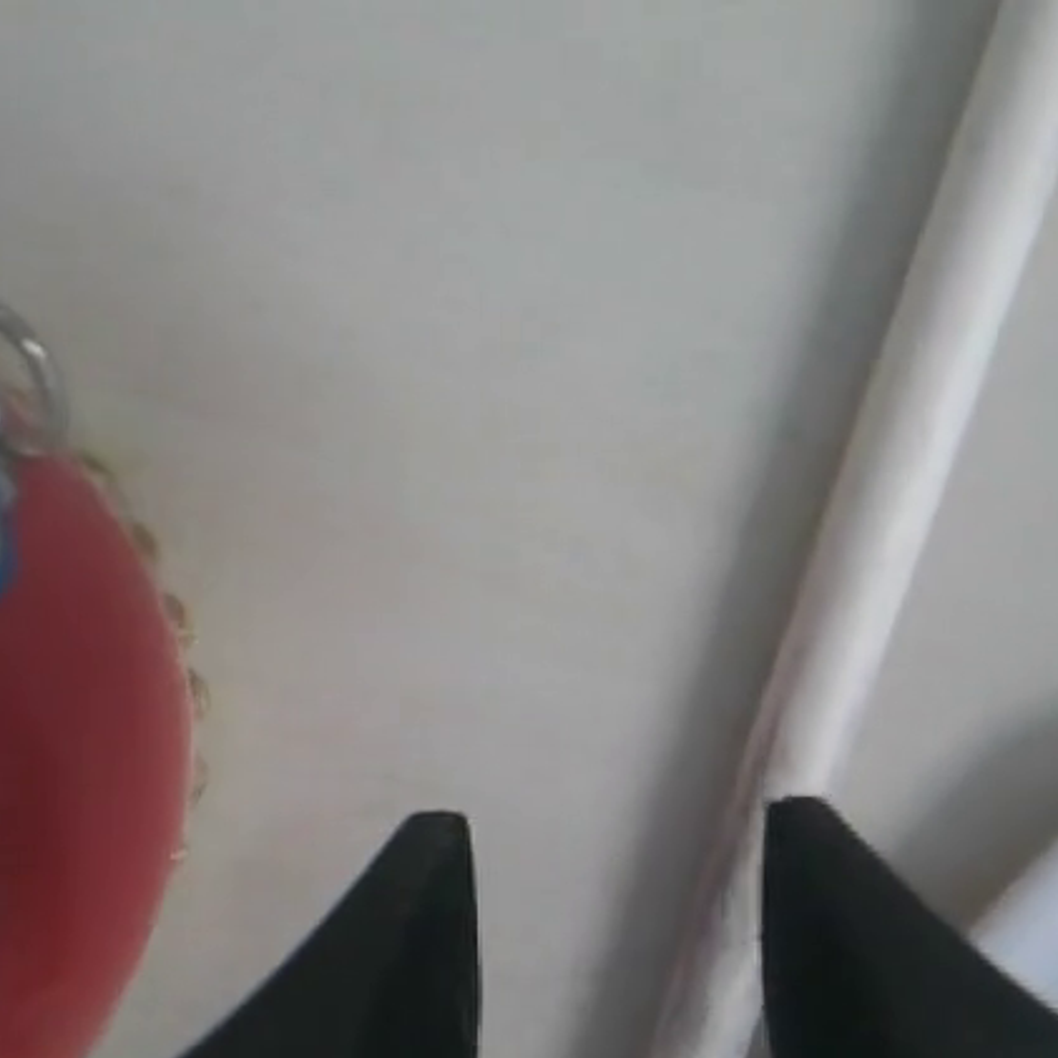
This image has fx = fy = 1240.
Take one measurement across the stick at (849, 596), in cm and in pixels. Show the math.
True size: about 1.5 cm
Edges: (802, 579), (896, 613)
Apparent size = sqrt((896 - 802)^2 + (613 - 579)^2) = 100 px
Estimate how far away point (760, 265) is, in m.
0.18
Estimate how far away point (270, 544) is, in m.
0.19
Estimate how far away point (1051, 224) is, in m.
0.17
